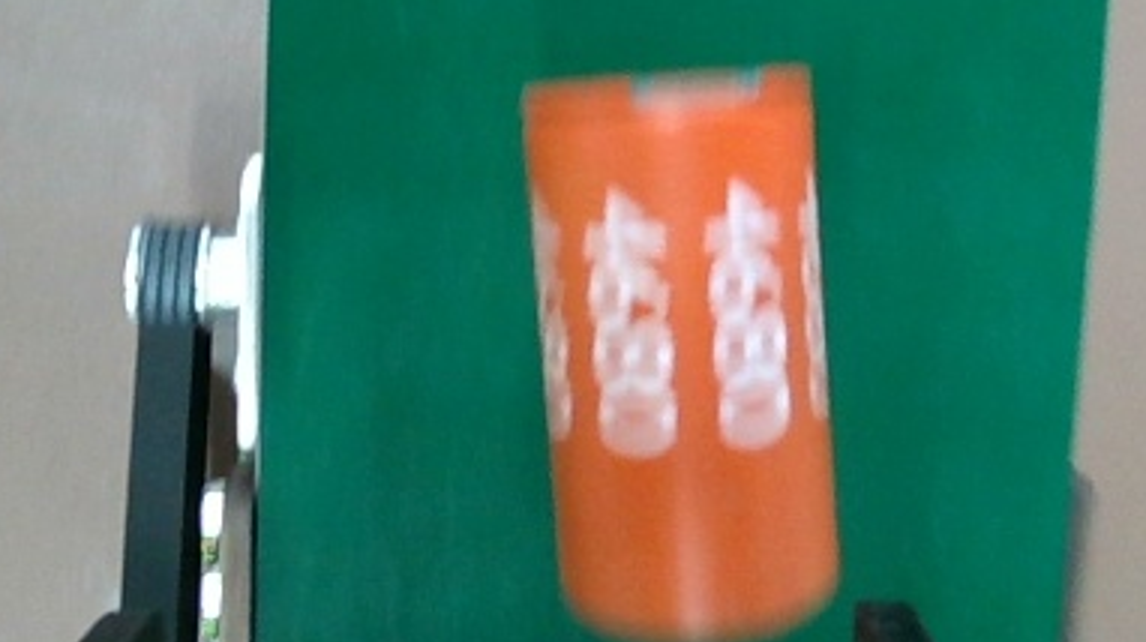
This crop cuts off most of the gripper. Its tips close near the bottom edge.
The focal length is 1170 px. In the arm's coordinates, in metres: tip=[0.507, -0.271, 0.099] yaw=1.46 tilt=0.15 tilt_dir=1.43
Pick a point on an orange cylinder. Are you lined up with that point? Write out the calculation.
Orange cylinder: at (673, 181)
Going straight down, the gripper lands at: (499, 529)
Offset right in the image ≈ 0.026 m
Offset up in the image ≈ 0.062 m
Image right, in the arm's axes = (cos(yaw), sin(yaw)) = (cos(1.46), sin(1.46)) = (0.111, 0.994)
Image up, in the arm's axes = (-sin(yaw), cos(yaw)) = (-0.994, 0.111)
Move = offset right · image right + offset up · image up = 0.026 · (0.111, 0.994) + 0.062 · (-0.994, 0.111) = (-0.059, 0.033) m
Goal = tip + move = (0.507, -0.271) + (-0.059, 0.033) = (0.448, -0.238) m
Length of the move = √((-0.059)² + 0.033²) = 0.068 m
Lined up (within 0.02 m)? 0.068 ≥ 0.02, so no
